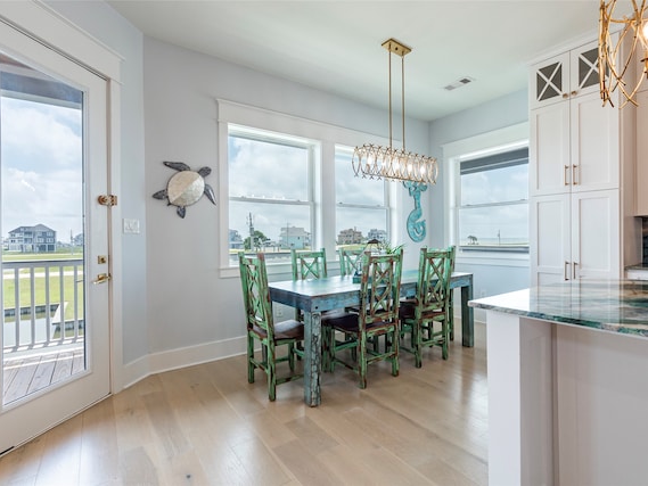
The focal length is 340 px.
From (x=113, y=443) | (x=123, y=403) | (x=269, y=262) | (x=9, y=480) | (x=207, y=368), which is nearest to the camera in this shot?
(x=9, y=480)

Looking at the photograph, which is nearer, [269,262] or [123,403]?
[123,403]

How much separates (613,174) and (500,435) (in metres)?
2.75

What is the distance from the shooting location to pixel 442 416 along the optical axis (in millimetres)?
2200

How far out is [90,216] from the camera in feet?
7.56

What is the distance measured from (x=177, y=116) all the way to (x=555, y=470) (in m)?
3.46

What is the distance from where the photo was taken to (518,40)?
3.08 metres

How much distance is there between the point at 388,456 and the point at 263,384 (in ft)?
4.03

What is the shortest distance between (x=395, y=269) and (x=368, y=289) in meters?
0.30

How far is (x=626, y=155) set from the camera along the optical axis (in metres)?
2.95

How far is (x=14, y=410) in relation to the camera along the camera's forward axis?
71.1 inches

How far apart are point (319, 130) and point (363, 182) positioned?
0.99 metres

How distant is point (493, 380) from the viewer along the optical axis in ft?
4.26

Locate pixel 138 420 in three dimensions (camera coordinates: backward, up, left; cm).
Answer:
(-210, -114, 119)

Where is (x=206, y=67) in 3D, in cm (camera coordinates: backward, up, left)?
(-317, 169, 113)

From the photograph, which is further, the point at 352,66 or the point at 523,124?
the point at 523,124

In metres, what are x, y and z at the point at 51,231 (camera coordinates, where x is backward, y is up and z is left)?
(-2.08, 0.07, 1.76)

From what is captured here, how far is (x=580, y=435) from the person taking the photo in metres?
1.32

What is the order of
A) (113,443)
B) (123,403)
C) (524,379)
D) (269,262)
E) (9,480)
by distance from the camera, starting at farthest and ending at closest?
(269,262)
(123,403)
(113,443)
(9,480)
(524,379)

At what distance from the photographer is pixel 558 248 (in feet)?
10.7

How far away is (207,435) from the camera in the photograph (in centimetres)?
196

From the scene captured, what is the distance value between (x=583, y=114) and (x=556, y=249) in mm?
1228

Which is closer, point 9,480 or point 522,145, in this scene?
point 9,480
